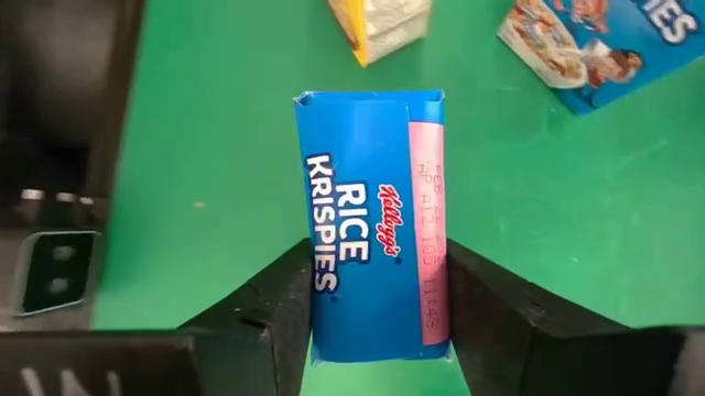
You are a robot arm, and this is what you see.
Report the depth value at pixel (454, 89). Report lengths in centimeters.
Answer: 21.6 centimetres
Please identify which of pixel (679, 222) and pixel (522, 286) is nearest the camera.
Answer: pixel (522, 286)
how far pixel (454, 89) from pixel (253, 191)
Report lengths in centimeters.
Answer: 13.6 centimetres
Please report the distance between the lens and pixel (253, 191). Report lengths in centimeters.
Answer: 21.7 centimetres
